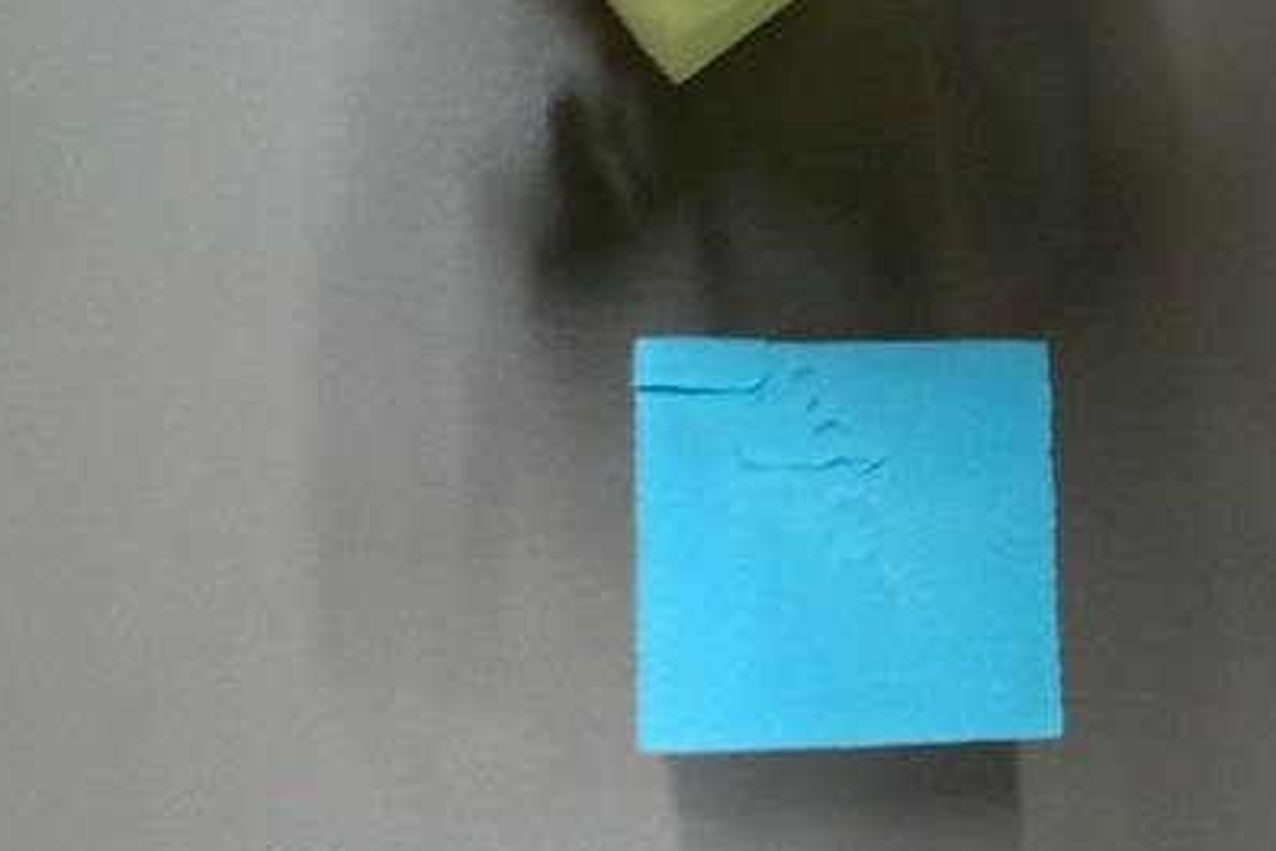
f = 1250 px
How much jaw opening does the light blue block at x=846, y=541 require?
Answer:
61 mm.
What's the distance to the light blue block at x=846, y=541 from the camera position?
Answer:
181 mm.
